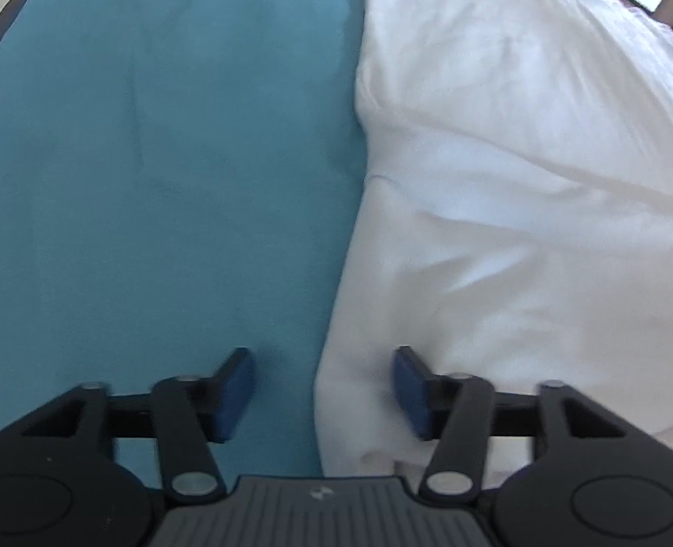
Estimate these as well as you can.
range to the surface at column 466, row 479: 6.4cm
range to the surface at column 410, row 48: 27.3cm
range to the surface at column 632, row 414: 18.1cm
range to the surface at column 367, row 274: 19.1cm
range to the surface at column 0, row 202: 18.8cm
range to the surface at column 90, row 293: 17.6cm
